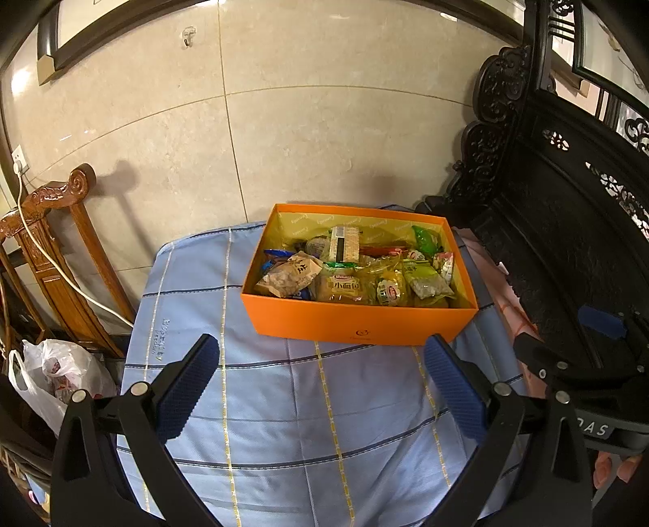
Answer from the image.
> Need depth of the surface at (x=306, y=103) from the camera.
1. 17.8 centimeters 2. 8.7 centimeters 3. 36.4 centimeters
3
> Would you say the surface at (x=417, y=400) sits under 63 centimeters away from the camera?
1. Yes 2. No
1
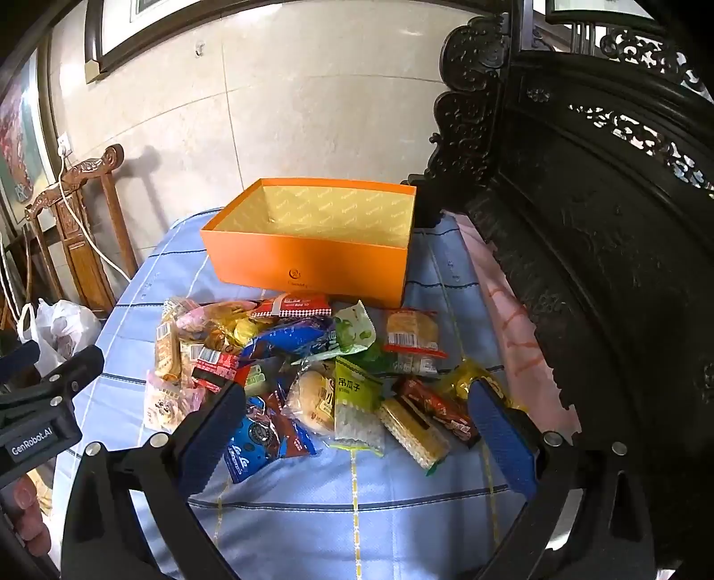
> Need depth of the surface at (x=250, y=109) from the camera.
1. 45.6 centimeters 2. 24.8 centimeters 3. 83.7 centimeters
1
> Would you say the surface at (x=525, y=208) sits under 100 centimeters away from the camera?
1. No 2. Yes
2
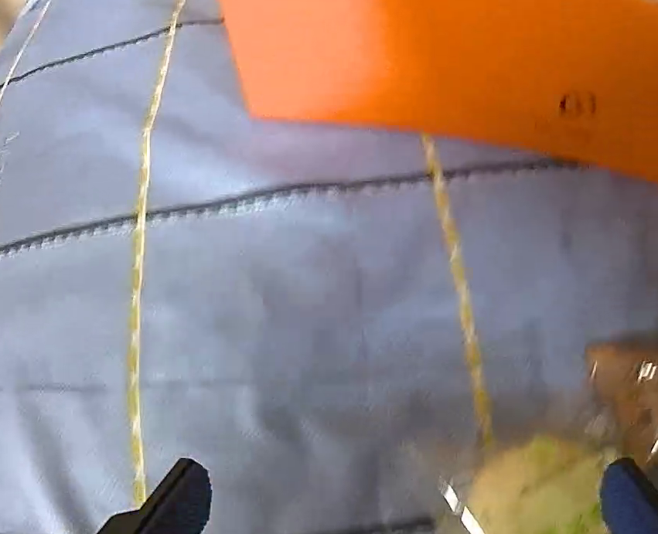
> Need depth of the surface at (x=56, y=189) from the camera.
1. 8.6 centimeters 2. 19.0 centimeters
2
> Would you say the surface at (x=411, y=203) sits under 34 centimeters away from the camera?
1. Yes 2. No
1
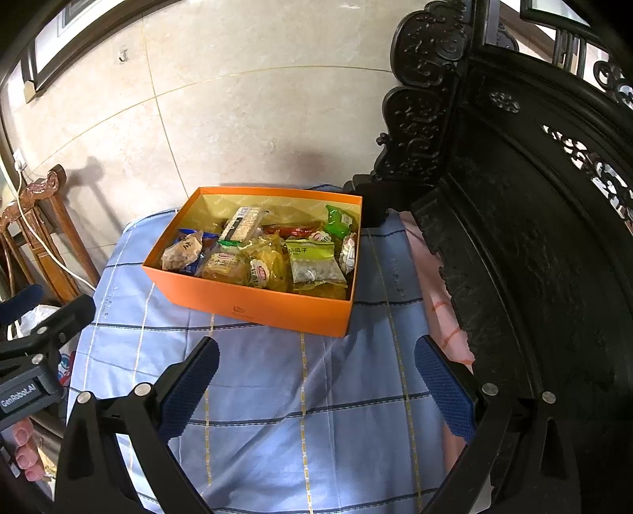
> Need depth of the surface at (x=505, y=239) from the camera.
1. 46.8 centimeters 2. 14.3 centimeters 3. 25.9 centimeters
3
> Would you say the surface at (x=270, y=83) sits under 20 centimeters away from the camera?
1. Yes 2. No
2
